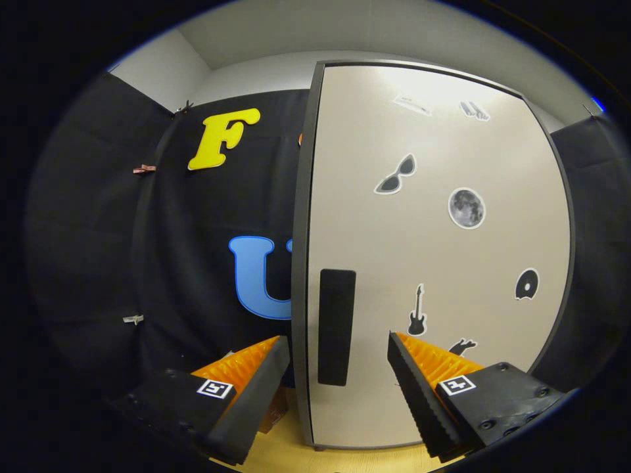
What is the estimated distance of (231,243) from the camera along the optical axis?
619 mm

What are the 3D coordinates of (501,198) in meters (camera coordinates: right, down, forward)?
(0.201, -0.052, 0.167)

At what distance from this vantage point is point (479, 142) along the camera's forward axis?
0.570 feet

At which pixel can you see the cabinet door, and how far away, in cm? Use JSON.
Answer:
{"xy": [438, 250], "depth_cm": 18.3}

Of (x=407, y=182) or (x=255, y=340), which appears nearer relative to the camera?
(x=407, y=182)

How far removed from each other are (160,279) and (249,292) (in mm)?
370

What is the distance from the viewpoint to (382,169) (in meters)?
0.20

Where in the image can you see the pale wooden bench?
(332, 459)

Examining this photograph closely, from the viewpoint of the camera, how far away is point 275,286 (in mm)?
597

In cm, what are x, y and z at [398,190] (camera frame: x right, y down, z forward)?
(7.9, -5.2, 19.4)

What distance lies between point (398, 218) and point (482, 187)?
0.355 feet

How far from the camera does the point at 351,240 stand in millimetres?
200

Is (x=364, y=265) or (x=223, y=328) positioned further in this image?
(x=223, y=328)

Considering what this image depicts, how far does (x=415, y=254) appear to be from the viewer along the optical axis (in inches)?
7.40

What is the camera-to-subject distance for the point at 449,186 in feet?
0.60

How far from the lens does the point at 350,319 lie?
195mm

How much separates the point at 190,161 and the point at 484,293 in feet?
2.87

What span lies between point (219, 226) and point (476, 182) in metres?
0.65

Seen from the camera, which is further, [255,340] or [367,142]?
[255,340]
